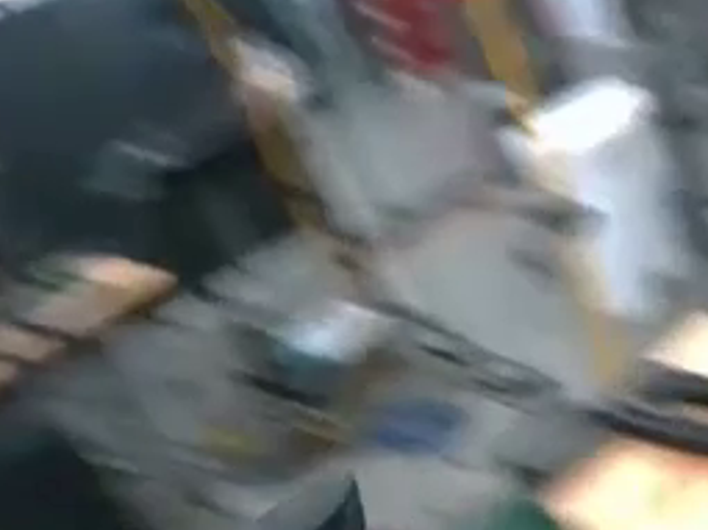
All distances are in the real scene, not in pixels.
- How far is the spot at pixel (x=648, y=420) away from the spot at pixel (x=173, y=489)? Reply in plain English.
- I'd say 2.46 m.
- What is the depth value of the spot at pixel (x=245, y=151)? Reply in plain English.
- Close to 2.89 m.
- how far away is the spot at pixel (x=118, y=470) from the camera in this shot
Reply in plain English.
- 2.90 m or so.
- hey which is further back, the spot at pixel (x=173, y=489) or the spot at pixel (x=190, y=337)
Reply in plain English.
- It would be the spot at pixel (x=190, y=337).
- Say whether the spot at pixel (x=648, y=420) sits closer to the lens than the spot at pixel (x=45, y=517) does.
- yes
